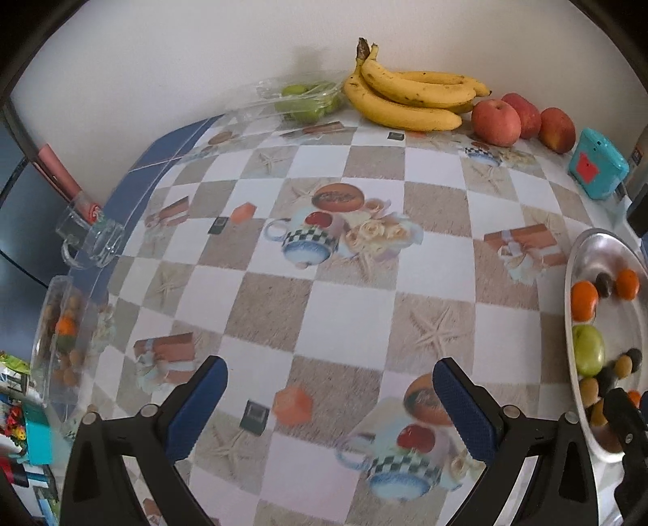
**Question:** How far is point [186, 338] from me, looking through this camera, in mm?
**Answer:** 199

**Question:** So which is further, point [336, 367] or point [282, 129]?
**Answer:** point [282, 129]

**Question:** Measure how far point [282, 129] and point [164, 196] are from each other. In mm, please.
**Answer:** 209

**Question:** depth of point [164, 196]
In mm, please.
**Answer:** 304

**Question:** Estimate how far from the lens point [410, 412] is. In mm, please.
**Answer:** 146

